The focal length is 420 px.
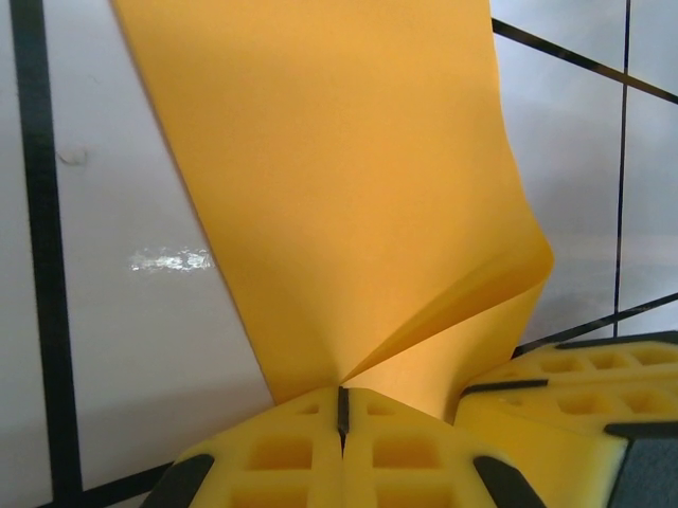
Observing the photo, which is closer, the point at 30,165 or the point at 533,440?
the point at 30,165

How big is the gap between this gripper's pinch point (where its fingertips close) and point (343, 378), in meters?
0.007

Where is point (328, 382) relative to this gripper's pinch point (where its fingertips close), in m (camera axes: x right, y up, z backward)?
(-0.003, 0.006, -0.001)

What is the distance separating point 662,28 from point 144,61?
227 mm

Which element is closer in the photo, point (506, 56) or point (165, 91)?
point (165, 91)

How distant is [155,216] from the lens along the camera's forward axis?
0.235 feet

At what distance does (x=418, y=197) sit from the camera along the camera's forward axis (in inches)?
4.22

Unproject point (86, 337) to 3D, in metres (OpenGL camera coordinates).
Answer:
(-0.040, -0.013, -0.067)

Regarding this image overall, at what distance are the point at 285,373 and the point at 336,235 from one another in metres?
0.032

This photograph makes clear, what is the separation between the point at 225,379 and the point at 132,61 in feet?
0.191

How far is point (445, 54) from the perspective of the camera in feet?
0.358

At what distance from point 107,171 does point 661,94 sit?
0.234 metres

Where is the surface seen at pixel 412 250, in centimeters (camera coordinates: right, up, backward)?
(1.9, 0.2, -10.7)

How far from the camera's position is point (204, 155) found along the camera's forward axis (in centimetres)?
7.6

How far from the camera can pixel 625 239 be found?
0.181 metres

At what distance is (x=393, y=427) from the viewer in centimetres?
7.2

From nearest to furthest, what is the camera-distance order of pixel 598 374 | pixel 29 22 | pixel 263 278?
pixel 29 22, pixel 263 278, pixel 598 374

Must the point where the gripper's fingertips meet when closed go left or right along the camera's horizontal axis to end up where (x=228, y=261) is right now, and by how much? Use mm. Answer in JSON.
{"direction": "left", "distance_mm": 22}

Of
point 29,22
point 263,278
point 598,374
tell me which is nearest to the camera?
point 29,22

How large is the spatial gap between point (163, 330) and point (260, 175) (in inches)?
1.34

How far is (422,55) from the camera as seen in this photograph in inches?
4.12

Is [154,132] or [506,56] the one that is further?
[506,56]

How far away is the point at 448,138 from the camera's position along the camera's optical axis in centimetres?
11.2

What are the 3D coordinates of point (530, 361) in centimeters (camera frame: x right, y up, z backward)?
(5.7, -3.1, -12.4)

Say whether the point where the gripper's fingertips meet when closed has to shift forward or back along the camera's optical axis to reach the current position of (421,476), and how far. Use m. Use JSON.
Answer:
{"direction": "back", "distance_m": 0.035}

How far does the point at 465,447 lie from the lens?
6.6 centimetres

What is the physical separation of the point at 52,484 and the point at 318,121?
80 mm
